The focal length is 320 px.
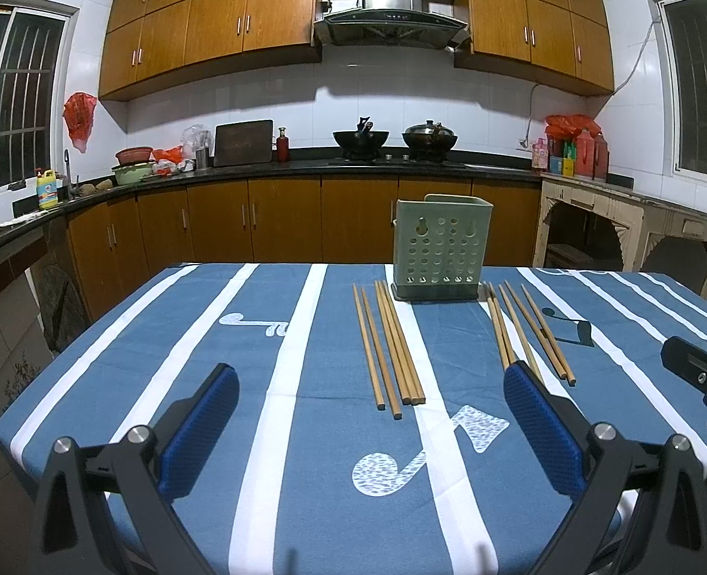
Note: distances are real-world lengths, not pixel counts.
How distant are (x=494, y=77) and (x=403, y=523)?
2397 mm

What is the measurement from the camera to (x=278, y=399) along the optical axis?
0.887 ft

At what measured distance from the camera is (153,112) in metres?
1.827

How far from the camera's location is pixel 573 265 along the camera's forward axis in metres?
1.181

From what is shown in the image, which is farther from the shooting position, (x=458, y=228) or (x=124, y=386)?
(x=458, y=228)

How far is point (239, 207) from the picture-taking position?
155.3 cm

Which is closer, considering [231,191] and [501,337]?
[501,337]

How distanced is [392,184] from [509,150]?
1076 mm

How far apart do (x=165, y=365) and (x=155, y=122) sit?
2.444m

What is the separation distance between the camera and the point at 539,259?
1.523 metres

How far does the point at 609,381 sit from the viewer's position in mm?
256

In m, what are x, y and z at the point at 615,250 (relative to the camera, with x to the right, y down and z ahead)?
(1.387, -0.184, 1.258)

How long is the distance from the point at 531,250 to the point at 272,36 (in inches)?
76.32

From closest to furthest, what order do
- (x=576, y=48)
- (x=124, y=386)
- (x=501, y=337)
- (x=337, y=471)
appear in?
(x=337, y=471) → (x=124, y=386) → (x=501, y=337) → (x=576, y=48)

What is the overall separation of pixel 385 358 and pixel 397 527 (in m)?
0.188

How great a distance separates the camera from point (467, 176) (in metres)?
1.458

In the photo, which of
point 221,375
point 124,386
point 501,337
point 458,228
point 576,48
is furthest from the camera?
point 576,48

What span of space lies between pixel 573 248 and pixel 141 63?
2839 millimetres

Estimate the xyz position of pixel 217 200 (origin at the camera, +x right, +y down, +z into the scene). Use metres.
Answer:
(-0.729, -0.455, 1.536)

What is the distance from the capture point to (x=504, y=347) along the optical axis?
1.076ft

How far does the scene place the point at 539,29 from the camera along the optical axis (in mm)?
1213

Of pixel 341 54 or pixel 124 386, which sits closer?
pixel 124 386

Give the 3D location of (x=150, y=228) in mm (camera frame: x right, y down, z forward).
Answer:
(-1227, -339, 1607)
